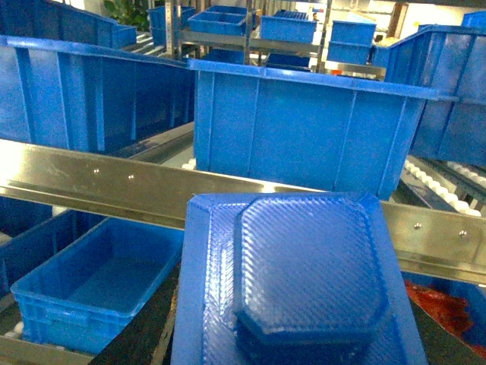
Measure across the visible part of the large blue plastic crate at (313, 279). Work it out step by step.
True span ≈ 4.7 cm
Edges: (180, 279), (401, 279)
Span in pixels = 401 - 180 = 221 px
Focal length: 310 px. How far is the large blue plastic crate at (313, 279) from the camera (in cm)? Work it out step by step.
Distance from the camera = focal length · true span / span in pixels = 310 · 4.7 / 221 = 6.6 cm
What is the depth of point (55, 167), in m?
0.476
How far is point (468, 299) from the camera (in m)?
0.956
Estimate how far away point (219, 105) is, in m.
0.456
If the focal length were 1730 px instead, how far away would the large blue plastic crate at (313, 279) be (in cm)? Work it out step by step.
Distance from the camera = focal length · true span / span in pixels = 1730 · 4.7 / 221 = 36.8 cm
